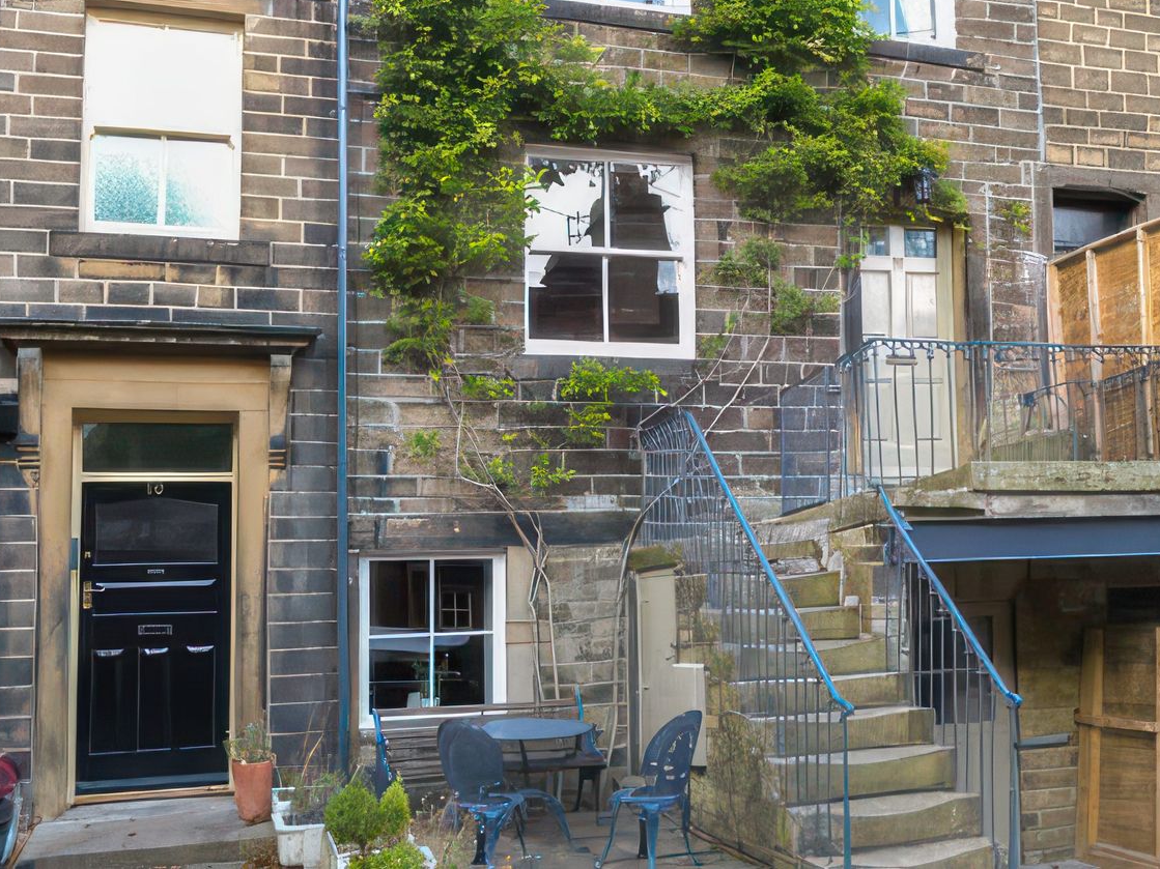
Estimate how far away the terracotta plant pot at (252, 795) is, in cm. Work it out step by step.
Endpoints: (252, 762), (252, 824)
Real size ≈ 36.8 cm
Size in the image = 824 − 762 = 62 px
Focal length ≈ 1590 px
Depth = focal length × real size / size in the image = 1590 × 36.8 / 62 = 943.7 cm
